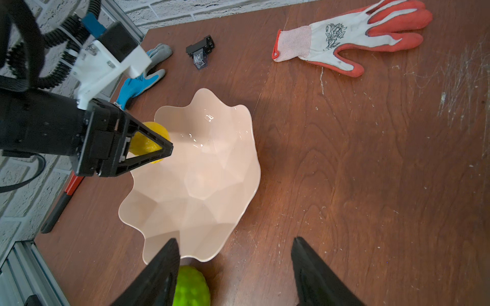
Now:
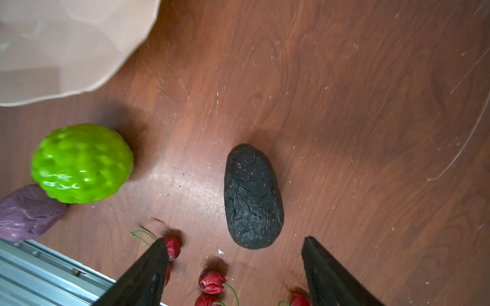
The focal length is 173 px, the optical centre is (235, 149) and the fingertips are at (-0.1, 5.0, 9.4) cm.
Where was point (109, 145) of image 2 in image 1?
[198, 289]
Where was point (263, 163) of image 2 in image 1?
out of view
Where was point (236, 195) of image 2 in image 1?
out of view
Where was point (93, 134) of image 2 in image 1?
[189, 278]
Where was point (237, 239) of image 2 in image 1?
out of view
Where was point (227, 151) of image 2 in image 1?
[291, 303]
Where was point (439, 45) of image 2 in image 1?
out of view
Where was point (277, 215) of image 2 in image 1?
out of view
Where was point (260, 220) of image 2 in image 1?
out of view
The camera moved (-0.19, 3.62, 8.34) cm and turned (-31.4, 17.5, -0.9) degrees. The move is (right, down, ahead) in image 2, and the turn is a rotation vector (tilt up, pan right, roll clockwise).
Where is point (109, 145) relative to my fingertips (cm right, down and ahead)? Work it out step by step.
Match in image 1: (198, 289)
Lens distortion: small
With the camera's turn undone = (198, 289) rotated by (31.4, -17.5, 0.9) degrees = (151, 177)
Disparity in x = 151 - 109 = 42 px
Pixels from centre = 151 - 235 = -84 px
Depth = (focal length · move right - pixels from centre · move ahead) / disparity = (173 · (-0.19) - (-84) · 8.34) / 42 = (-32.87 - (-700.56)) / 42 = 667.69 / 42 = 15.9 cm
Right of the camera = (x - centre x) · depth / focal length = (109 - 235) · 15.9 / 173 = -11.6 cm
Down from the camera = (y - centre y) · depth / focal length = (145 - 149) · 15.9 / 173 = -0.4 cm
From the fingertips = (right, down, depth) - fingertips = (-11.6, -0.4, 15.9) - (-0.1, 5.0, 9.4) = (-11.5, -5.4, 6.5) cm
Is that point where the fingertips would close? no
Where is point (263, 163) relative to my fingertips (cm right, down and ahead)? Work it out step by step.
Match in image 1: out of view, so can't triangulate
Depth by eye ≈ 15.4 cm
Right of the camera = (x - centre x) · depth / focal length = (263 - 235) · 15.4 / 173 = 2.5 cm
Down from the camera = (y - centre y) · depth / focal length = (163 - 149) · 15.4 / 173 = 1.2 cm
From the fingertips = (right, down, depth) - fingertips = (2.5, 1.2, 15.4) - (-0.1, 5.0, 9.4) = (2.6, -3.8, 6.0) cm
Is that point where the fingertips would close? no
